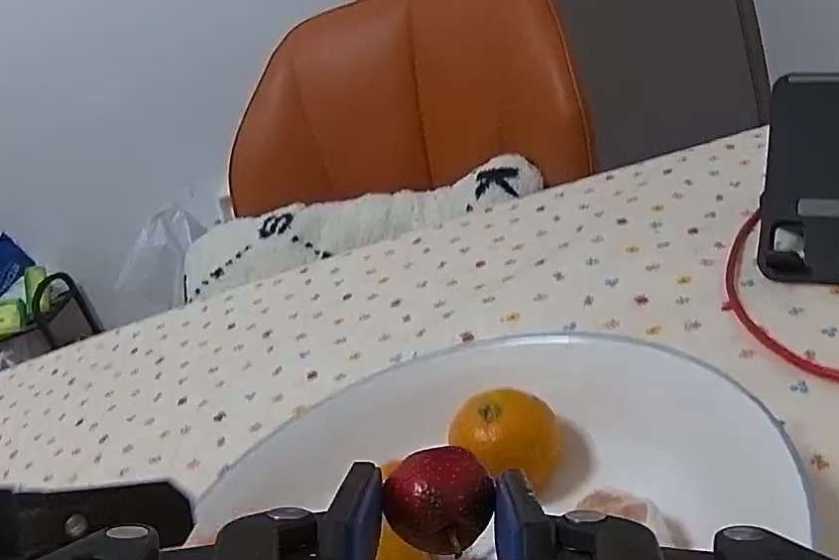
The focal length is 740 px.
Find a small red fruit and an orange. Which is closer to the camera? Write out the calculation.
Small red fruit: pixel (439, 511), depth ≈ 12.7 cm
Orange: pixel (504, 425), depth ≈ 24.2 cm
Comparison: 12.7 < 24.2
Closer: small red fruit
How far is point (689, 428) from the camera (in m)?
0.222
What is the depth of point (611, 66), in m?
1.646
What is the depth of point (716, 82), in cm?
165.4
